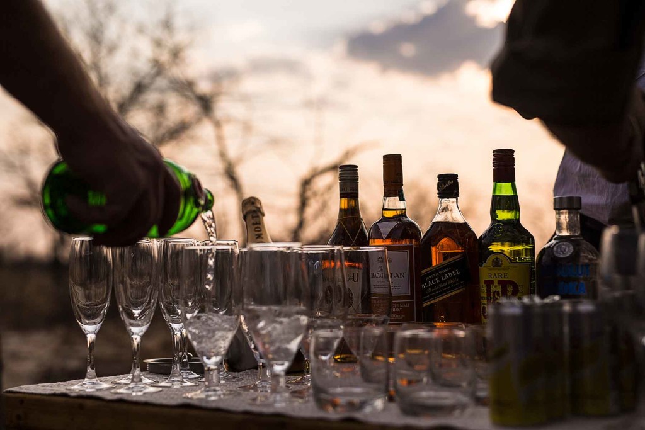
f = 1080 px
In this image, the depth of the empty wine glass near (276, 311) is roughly 135cm.
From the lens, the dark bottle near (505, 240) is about 166cm away.
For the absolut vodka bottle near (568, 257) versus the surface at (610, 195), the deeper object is the surface at (610, 195).
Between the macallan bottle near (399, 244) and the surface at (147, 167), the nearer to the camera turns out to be the surface at (147, 167).
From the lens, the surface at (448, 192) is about 171cm away.
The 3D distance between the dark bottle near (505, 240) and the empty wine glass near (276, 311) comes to 46cm.
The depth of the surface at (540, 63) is 141cm.
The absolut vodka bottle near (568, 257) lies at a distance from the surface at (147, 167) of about 59cm.
